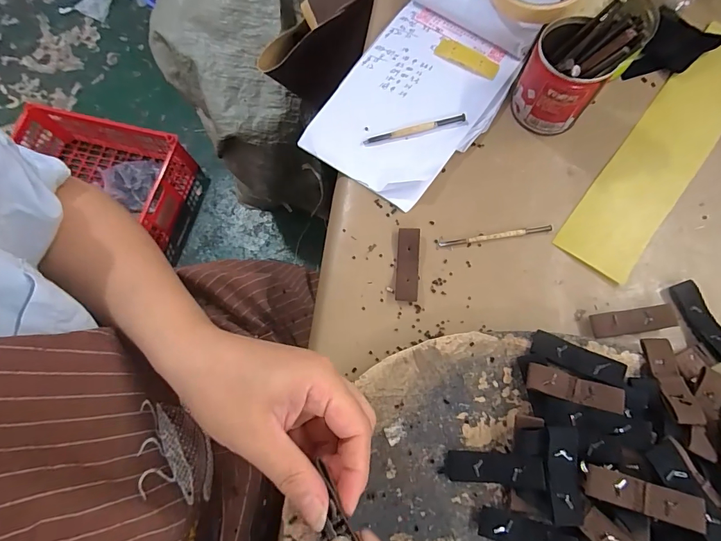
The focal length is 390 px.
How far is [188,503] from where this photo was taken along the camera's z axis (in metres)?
0.243

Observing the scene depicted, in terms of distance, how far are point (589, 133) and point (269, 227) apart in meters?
0.904

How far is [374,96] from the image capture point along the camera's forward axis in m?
0.381

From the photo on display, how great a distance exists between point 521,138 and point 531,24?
0.328 ft

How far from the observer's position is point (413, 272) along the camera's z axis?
329 mm

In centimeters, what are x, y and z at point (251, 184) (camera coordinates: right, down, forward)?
(-25.0, -19.7, 89.1)

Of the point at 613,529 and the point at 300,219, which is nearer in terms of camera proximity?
the point at 613,529

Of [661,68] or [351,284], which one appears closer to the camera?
[351,284]

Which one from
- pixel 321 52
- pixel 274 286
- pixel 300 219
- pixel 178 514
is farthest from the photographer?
pixel 300 219

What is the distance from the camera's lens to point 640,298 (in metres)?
0.325

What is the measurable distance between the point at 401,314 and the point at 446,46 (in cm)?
26.9

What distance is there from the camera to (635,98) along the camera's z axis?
1.238 ft

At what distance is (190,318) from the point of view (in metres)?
0.227

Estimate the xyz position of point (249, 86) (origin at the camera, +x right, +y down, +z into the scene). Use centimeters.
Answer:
(-22.2, -36.9, 78.2)

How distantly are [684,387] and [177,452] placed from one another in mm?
355

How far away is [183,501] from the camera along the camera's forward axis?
24.1 cm

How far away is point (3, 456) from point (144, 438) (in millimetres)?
77

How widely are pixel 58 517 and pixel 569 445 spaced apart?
282mm

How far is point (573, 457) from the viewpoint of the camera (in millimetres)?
254

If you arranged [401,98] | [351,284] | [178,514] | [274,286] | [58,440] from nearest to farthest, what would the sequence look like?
[58,440]
[178,514]
[351,284]
[401,98]
[274,286]

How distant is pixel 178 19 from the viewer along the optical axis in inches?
31.61

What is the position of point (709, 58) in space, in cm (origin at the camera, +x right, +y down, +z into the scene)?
(34.0, -20.7, 38.1)
